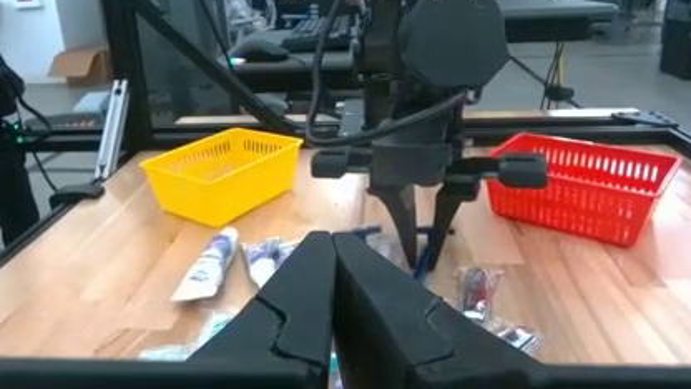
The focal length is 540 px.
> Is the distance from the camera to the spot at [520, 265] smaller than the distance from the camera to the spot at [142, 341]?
No.
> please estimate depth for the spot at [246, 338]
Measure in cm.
Approximately 6.3 centimeters.
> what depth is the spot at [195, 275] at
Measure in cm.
Approximately 42.9 centimeters.
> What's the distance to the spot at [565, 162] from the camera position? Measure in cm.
Approximately 59.1 centimeters.
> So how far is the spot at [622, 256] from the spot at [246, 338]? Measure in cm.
Approximately 48.4 centimeters.
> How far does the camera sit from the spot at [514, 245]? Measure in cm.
Approximately 50.0 centimeters.
